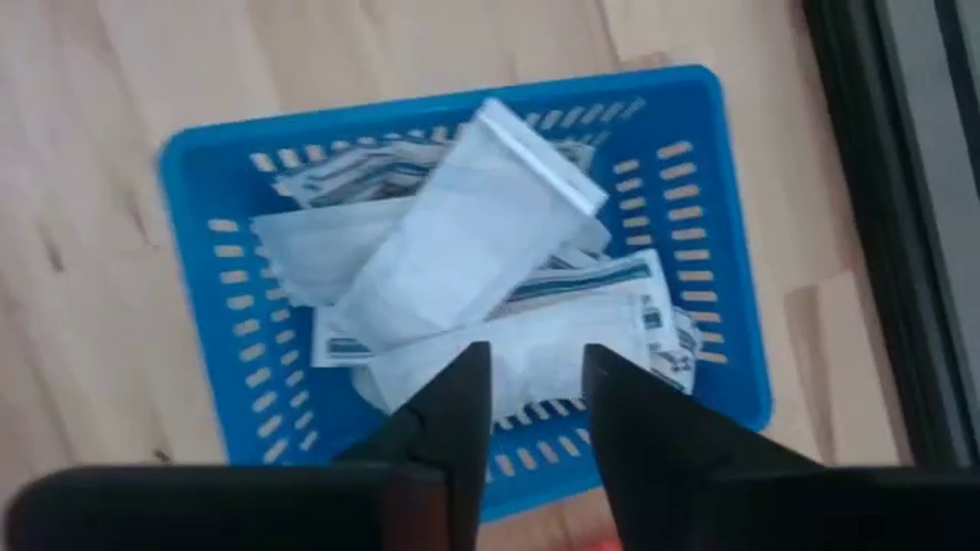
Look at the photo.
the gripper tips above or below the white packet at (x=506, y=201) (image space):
Below.
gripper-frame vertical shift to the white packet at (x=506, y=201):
Up 0.028 meters.
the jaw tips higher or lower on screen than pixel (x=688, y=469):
Higher.
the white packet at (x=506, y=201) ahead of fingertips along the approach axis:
0.034 meters.
